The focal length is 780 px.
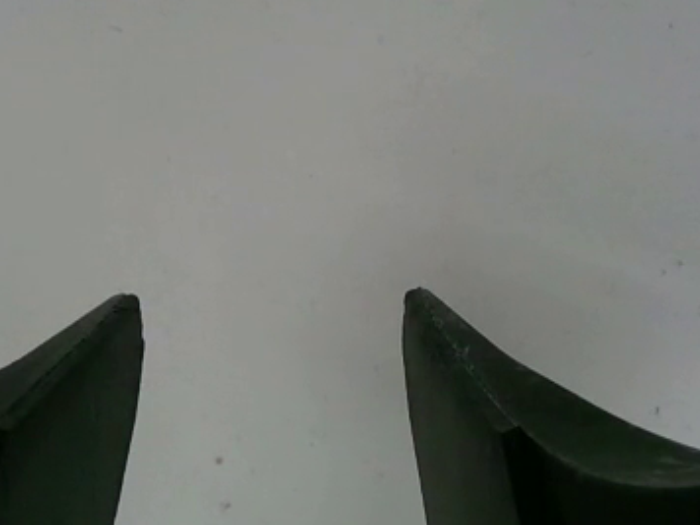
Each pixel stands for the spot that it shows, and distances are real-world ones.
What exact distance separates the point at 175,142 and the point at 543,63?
0.672 ft

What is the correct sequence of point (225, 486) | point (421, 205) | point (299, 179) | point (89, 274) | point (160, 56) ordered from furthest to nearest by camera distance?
point (89, 274), point (225, 486), point (160, 56), point (299, 179), point (421, 205)

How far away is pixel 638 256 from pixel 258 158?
185mm

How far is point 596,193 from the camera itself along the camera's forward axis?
30.4 centimetres

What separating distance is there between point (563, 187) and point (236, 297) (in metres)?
0.18

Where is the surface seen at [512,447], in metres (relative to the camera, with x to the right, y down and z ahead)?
(0.016, 0.018, 0.080)

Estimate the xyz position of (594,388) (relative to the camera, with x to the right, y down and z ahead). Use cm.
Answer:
(9.7, 5.0, 32.0)

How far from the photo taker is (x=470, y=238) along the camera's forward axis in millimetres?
335

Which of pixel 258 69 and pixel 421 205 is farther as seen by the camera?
pixel 258 69

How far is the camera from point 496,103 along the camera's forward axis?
31.8 cm

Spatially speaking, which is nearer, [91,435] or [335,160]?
[91,435]

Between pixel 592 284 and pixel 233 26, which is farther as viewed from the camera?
pixel 233 26

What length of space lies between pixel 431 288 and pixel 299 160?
0.09 meters

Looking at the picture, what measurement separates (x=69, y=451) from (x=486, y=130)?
25.2cm

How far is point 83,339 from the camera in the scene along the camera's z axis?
115 mm

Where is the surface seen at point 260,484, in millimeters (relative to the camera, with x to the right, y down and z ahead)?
(-49, 120, 428)

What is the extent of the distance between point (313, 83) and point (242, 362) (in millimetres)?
155

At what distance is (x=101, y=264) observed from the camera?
0.47 metres

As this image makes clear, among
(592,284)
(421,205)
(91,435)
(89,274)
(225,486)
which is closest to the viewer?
(91,435)

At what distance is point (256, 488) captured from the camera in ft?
1.41

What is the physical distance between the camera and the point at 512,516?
0.253 ft

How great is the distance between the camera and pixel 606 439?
8.2cm

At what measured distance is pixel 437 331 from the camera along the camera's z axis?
0.398 ft
